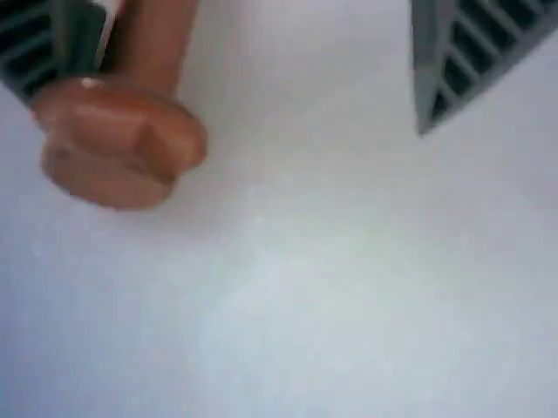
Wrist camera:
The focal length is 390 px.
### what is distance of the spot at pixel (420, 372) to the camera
15.6 cm

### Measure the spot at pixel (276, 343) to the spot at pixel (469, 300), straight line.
7.7 cm

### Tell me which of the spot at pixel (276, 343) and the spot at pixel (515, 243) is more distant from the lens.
the spot at pixel (276, 343)

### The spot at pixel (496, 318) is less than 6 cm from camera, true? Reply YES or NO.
NO

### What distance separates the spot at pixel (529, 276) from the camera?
13.9 cm

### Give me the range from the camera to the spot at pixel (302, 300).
15.8 cm

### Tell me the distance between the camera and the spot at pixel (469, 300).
14.6 cm

